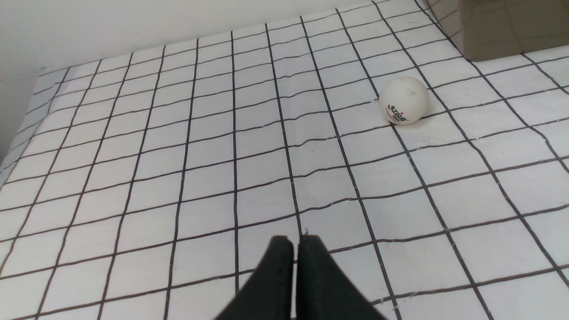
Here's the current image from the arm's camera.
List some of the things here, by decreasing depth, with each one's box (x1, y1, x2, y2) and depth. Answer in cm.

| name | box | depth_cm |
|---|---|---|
| brown box | [425, 0, 569, 61] | 35.7 |
| white ping pong ball | [378, 76, 429, 125] | 31.9 |

